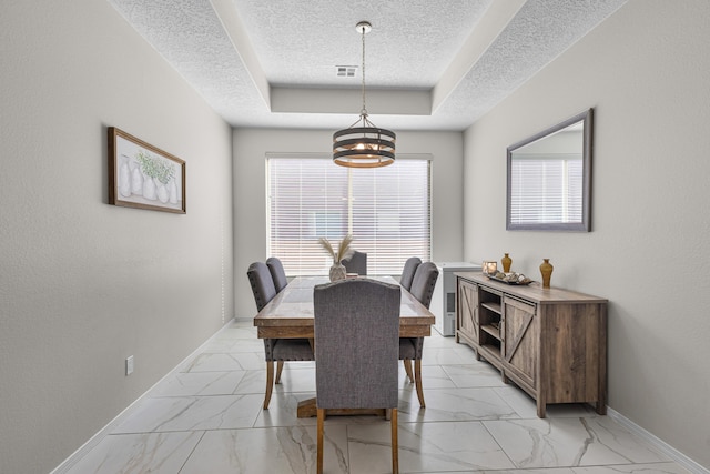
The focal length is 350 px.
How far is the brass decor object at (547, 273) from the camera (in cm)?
274.8
